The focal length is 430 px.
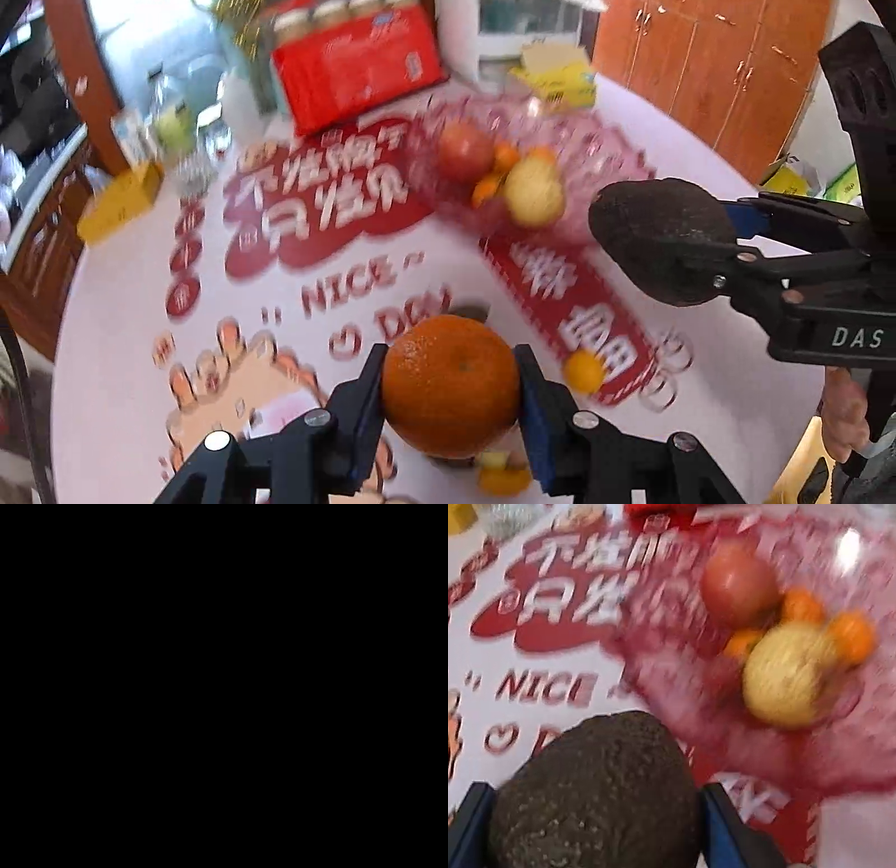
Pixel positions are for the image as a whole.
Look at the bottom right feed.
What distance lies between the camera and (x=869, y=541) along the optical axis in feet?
1.115

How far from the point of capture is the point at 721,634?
34.6 cm

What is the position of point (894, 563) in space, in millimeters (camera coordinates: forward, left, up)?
(328, -200, 104)

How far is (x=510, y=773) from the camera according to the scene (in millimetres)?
303

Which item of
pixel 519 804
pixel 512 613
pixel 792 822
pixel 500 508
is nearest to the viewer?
pixel 519 804

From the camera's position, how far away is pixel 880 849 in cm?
23.5

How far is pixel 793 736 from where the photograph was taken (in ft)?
0.964

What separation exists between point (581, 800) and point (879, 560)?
1.140 ft

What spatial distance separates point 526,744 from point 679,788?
24.2 centimetres

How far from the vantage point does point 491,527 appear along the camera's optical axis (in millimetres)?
554

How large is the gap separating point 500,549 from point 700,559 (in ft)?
1.100

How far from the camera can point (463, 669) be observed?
15.19 inches

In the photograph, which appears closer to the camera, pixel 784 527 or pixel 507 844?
pixel 507 844

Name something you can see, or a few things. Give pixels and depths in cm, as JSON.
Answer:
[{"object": "yellow pear", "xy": [782, 674], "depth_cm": 25.6}, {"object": "red apple", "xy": [737, 587], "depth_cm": 30.7}, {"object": "dark rough avocado", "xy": [594, 830], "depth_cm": 9.0}]

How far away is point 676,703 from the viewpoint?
26.1 cm

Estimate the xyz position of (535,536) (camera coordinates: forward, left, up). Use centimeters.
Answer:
(55.0, 18.6, 21.0)

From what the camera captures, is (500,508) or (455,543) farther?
(455,543)

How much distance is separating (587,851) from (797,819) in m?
0.203
